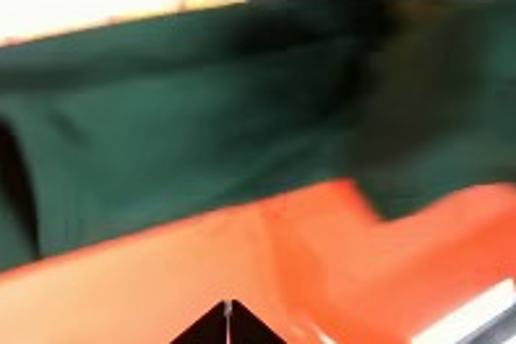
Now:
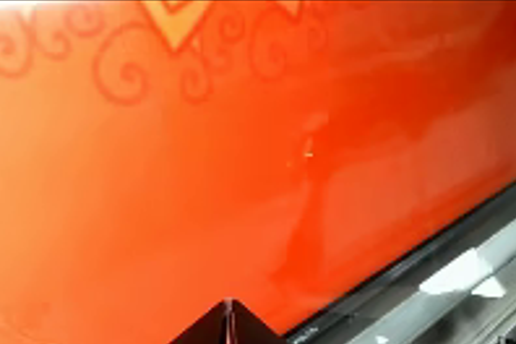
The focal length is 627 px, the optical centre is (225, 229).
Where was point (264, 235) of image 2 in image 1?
[296, 343]
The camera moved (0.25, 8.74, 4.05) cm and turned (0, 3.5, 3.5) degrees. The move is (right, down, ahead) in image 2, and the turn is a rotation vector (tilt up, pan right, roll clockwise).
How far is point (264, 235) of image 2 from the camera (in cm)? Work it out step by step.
Same point in image 1: (296, 343)
Lens distortion: small
Corrected for the turn = (296, 343) rotated by (0, -3.5, -3.5) degrees = (264, 339)
Parallax in y = 339 - 235 = 104 px
Pixels from centre = 339 - 229 = 110 px
Depth = (focal length * move down - pixels from centre * move ahead) / parallax = (627 * 8.74 - 110 * 4.05) / 104 = (5479.98 - 445.5) / 104 = 5034.48 / 104 = 48.4 cm
